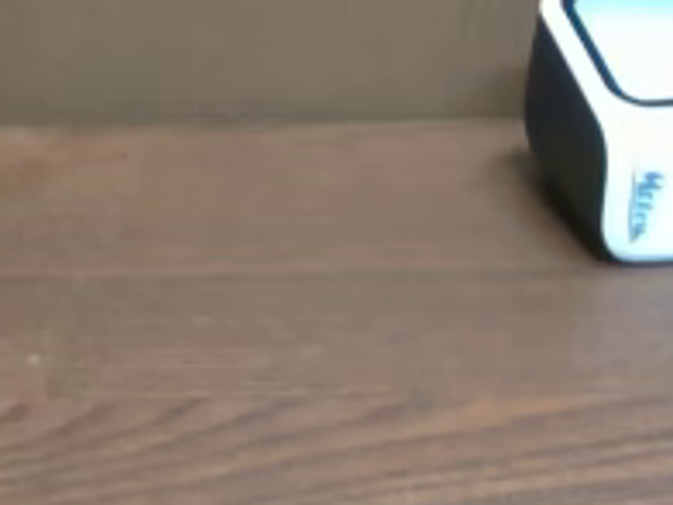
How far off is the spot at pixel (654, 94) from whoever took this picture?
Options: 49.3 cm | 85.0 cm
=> 49.3 cm
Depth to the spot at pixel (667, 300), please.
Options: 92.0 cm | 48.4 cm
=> 48.4 cm
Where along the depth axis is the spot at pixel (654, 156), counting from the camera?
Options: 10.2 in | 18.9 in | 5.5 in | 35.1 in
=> 18.9 in
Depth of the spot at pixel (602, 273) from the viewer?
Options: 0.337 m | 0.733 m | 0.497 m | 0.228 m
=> 0.497 m
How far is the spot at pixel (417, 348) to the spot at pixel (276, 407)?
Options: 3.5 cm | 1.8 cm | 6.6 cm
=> 6.6 cm
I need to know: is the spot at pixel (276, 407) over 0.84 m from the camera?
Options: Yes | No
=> No
